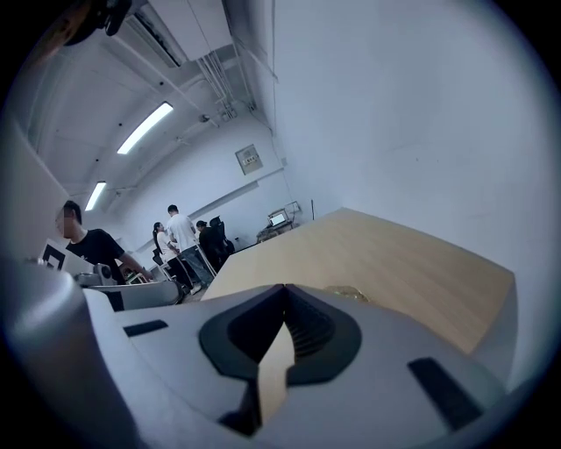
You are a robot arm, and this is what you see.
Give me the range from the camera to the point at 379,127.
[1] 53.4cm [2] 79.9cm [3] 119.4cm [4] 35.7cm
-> 4
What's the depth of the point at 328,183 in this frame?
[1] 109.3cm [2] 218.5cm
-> 1
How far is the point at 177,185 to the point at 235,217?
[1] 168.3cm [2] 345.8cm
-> 1
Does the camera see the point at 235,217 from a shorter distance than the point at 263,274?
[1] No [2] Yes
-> 1
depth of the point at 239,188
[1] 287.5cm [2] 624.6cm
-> 1
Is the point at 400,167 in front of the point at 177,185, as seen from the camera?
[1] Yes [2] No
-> 1
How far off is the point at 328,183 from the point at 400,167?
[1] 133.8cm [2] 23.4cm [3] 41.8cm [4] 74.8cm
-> 4
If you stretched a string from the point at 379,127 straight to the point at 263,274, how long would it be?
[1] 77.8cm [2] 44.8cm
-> 1
